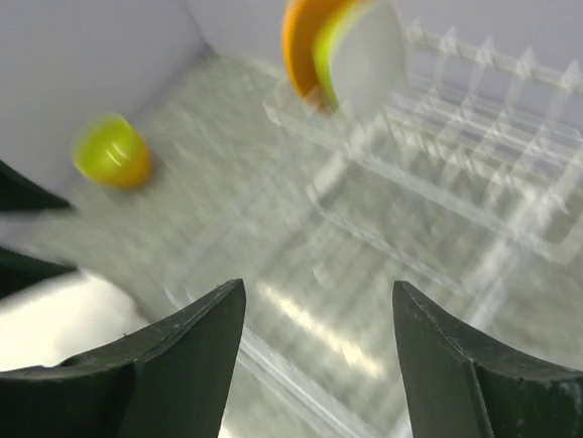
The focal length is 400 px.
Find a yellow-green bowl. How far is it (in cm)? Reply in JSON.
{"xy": [111, 153], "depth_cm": 70.2}
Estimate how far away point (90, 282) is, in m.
0.600
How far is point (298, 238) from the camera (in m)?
0.589
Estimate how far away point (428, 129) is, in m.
0.601
